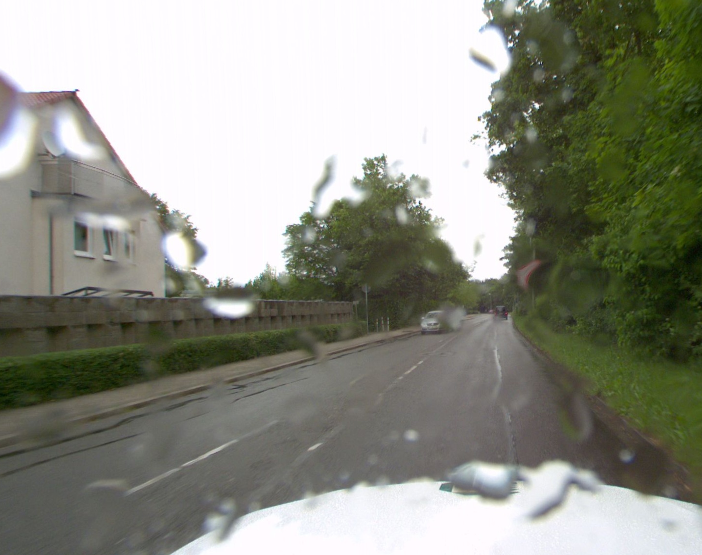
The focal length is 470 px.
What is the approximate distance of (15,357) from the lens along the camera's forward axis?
1051cm

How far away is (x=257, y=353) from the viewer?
58.0ft

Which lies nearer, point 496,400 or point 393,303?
point 496,400

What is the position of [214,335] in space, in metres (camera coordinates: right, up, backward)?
(-4.27, -1.94, -17.39)

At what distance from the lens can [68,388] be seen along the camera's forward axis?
428 inches

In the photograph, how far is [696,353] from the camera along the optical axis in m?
6.37

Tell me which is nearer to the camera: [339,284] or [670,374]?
[670,374]

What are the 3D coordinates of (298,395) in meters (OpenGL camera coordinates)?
(-0.89, -2.18, -9.24)

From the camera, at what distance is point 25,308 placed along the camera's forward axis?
11740 mm

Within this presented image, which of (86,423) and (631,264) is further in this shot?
(86,423)

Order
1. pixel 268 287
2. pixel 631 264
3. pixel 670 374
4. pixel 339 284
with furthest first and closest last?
pixel 268 287, pixel 339 284, pixel 631 264, pixel 670 374

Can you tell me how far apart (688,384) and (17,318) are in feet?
40.3

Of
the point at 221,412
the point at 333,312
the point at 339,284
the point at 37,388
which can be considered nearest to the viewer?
the point at 221,412

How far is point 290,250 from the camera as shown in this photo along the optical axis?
43.8m

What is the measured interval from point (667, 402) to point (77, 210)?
65.2 ft

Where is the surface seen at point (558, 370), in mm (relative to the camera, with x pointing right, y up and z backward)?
(4813, -2138, -10184)

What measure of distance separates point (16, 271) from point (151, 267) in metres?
6.53

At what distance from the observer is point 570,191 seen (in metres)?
12.0

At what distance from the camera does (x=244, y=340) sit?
55.2ft

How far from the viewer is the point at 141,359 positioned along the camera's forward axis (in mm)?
12728

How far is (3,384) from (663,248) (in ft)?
37.2

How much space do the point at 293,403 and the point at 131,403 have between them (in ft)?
10.8

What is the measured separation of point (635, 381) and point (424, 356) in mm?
8608
